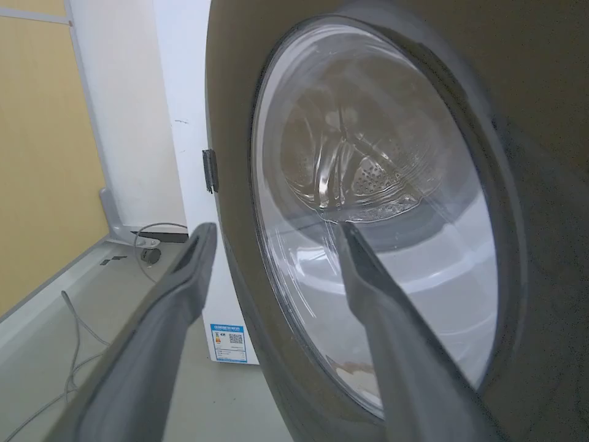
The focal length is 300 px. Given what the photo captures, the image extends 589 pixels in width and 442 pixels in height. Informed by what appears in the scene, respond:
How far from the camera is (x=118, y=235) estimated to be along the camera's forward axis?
42.19 inches

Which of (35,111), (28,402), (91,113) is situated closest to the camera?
(28,402)

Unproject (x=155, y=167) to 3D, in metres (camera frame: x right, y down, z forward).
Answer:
(-0.492, -0.186, 1.027)

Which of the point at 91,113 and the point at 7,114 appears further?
the point at 91,113

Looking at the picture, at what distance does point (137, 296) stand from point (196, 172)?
2.066 feet

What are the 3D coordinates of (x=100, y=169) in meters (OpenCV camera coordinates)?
(-0.673, -0.177, 0.995)

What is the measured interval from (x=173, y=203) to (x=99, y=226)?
0.26m

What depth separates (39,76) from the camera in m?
0.75

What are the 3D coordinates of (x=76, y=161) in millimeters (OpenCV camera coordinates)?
(-688, -188, 896)

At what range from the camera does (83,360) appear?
689 millimetres

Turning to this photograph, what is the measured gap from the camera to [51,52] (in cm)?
76.9

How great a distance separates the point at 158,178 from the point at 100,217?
0.24m

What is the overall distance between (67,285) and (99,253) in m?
0.16

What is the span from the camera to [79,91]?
2.874ft

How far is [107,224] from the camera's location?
105.1cm

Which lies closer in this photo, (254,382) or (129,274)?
(254,382)

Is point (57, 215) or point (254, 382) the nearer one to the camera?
point (254, 382)

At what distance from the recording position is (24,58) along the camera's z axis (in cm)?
70.0

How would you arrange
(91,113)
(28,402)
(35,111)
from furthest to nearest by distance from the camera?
(91,113)
(35,111)
(28,402)

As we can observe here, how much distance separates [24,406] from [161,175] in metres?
0.72

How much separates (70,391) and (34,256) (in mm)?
401

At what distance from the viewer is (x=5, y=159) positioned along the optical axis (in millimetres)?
687

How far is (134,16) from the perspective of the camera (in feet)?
2.67
